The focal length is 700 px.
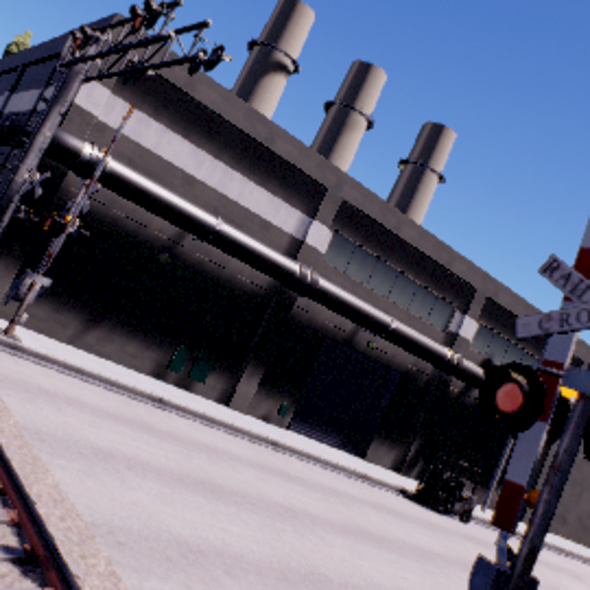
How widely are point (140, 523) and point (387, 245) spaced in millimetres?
23220

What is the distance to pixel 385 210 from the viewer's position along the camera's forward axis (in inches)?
1235

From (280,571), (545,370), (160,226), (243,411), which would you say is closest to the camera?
(545,370)

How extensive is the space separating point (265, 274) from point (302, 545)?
14.5 m

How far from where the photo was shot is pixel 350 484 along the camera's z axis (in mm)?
25885

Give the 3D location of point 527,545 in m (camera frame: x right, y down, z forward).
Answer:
(2.13, 2.28, 6.83)

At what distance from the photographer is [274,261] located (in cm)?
2695

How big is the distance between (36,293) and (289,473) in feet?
30.5

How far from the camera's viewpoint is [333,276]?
30706 millimetres

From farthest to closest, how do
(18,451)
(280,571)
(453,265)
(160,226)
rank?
(453,265) → (160,226) → (280,571) → (18,451)

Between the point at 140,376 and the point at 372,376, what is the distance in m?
12.4

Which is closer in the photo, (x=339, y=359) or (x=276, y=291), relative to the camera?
(x=276, y=291)

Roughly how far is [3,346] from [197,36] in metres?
10.3

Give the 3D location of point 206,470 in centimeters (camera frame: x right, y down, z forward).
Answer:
(-209, 398, 1643)

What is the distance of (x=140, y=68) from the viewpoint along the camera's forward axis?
16697 mm

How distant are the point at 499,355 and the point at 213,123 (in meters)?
21.1

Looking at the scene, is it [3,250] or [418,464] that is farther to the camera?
[418,464]

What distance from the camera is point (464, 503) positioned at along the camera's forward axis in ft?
99.0

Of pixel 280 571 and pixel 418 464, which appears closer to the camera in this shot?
pixel 280 571

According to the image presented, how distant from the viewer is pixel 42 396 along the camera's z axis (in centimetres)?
1583

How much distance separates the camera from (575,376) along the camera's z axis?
6.99 meters

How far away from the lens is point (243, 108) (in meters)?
26.2

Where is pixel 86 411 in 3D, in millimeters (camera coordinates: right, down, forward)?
(-4933, 2685, 16461)
